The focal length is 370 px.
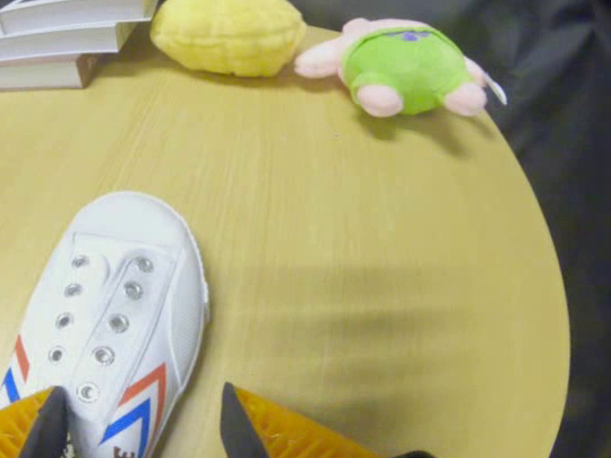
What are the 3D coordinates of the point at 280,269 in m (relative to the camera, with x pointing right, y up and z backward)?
(-0.016, -0.030, -0.243)

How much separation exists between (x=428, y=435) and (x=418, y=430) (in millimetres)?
11

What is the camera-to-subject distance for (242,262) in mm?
239

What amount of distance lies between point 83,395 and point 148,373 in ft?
0.10

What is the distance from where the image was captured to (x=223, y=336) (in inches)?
8.07

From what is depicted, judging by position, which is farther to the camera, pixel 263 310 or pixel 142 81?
pixel 142 81

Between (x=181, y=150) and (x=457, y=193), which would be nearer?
(x=181, y=150)

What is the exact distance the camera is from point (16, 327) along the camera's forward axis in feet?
0.55

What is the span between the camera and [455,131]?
1.384 feet

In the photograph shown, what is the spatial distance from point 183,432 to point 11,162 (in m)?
0.29

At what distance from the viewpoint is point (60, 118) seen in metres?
0.29

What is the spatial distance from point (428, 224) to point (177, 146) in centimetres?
22.5

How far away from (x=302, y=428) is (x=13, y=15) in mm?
467

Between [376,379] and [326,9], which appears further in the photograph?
[326,9]

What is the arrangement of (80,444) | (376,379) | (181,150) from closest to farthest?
1. (80,444)
2. (376,379)
3. (181,150)

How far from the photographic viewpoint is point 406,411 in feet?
0.68

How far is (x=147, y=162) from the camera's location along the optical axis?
0.904 ft

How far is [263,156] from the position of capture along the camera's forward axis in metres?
0.31

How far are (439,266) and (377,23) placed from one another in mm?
310

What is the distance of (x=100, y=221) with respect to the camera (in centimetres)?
18.0

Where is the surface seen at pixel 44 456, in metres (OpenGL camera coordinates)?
(-0.076, -0.088, -0.077)

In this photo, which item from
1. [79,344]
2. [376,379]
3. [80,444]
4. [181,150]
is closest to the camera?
[80,444]

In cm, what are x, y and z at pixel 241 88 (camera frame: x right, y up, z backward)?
(-5.6, 17.2, -37.1)
